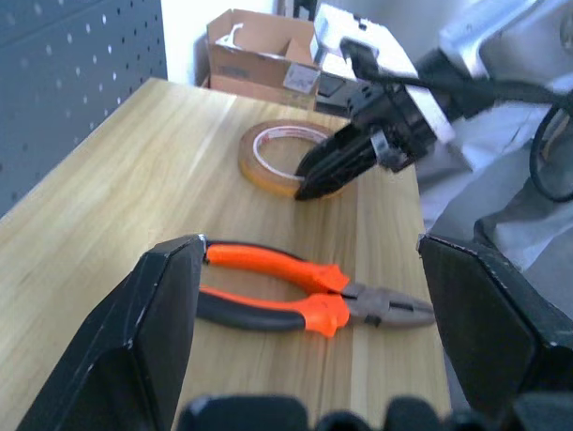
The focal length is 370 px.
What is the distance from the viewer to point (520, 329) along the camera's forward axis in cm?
6.4

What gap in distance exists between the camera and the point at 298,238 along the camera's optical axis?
0.883 ft

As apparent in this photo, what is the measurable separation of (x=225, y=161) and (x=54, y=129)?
0.133m

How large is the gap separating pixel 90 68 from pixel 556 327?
0.349 m

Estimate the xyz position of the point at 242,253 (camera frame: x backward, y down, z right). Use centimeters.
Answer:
(-22.9, 2.4, -2.7)

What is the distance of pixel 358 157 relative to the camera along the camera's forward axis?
25.9 centimetres

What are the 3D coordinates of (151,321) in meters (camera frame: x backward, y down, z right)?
(-0.066, 0.019, -0.024)

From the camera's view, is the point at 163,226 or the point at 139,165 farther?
the point at 139,165

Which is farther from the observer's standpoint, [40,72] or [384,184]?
[384,184]

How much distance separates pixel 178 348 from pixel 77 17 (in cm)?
30.0

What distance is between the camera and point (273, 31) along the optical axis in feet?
3.303

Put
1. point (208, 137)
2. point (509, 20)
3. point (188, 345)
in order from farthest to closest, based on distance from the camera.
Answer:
point (208, 137)
point (509, 20)
point (188, 345)

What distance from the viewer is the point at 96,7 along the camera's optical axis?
0.294m

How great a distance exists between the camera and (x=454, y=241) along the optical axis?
0.304 ft

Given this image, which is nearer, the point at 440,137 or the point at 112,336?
the point at 112,336

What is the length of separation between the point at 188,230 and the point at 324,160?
0.373 feet

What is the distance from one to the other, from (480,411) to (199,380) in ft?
0.494

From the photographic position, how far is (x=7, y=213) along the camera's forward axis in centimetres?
25.1

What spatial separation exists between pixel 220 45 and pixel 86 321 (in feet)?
2.980

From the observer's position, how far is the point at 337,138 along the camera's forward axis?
299 mm

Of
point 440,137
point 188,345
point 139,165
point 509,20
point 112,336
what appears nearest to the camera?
point 112,336

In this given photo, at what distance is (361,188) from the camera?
0.319 m

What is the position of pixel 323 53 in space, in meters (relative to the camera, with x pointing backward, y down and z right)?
(-0.235, -0.103, 0.023)
